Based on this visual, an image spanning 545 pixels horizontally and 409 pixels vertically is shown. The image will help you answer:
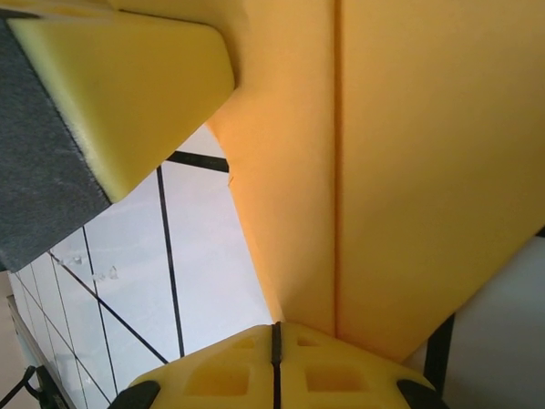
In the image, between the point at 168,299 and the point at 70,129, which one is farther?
the point at 168,299

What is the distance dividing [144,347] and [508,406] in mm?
167

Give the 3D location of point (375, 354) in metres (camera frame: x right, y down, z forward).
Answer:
(0.022, 0.033, 0.077)

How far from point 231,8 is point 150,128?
1.25 inches

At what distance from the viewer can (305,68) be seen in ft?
0.234

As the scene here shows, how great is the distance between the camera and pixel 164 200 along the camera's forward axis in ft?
0.430

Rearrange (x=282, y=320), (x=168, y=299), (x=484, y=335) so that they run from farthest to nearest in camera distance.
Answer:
(x=168, y=299)
(x=282, y=320)
(x=484, y=335)

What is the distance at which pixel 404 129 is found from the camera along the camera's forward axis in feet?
0.202

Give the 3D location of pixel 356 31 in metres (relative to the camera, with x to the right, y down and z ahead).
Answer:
(0.015, -0.030, 0.063)

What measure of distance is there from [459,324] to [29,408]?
893mm

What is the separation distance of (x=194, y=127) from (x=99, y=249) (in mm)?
148

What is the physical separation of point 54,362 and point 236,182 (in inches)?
17.90

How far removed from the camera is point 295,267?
8.7 centimetres

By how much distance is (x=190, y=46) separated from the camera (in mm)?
73

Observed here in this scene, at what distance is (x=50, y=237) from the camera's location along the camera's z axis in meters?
0.074

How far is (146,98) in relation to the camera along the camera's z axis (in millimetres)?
69

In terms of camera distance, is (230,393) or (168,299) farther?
(168,299)

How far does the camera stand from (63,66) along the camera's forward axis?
0.190 ft

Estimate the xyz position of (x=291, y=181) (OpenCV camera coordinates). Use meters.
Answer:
(0.004, -0.005, 0.081)

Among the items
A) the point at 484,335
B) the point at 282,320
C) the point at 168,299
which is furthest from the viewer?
the point at 168,299

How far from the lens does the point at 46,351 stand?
44.2 cm

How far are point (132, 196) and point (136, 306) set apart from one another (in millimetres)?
62

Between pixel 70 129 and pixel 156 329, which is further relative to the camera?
pixel 156 329
